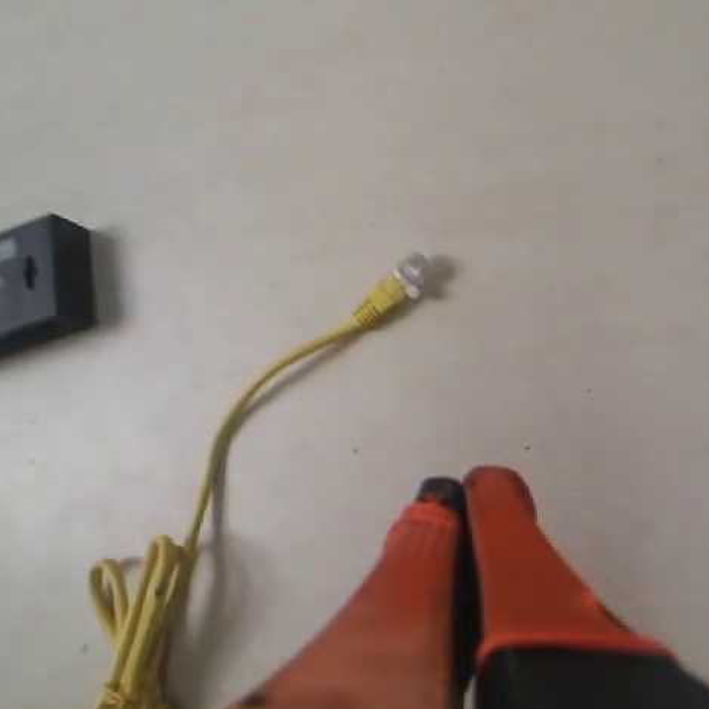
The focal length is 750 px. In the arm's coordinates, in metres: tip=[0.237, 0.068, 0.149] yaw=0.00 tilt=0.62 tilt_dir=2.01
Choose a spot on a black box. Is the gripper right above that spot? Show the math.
Black box: pixel (32, 269)
Where the gripper would land: (580, 513)
Error right in the image ≈ -0.247 m
Error up in the image ≈ 0.103 m
Image right, in the arm's axes = (cos(yaw), sin(yaw)) = (cos(0.00), sin(0.00)) = (1.000, 0.000)
Image up, in the arm's axes = (-sin(yaw), cos(yaw)) = (0.000, 1.000)
Move = error right × image right + error up × image up = -0.247 × (1.000, 0.000) + 0.103 × (0.000, 1.000) = (-0.247, 0.103) m
Goal = tip + move = (0.237, 0.068) + (-0.247, 0.103) = (-0.010, 0.171) m
Distance to move = √((-0.247)² + 0.103²) = 0.268 m
Lined up (within 0.02 m)? 0.268 ≥ 0.02, so no
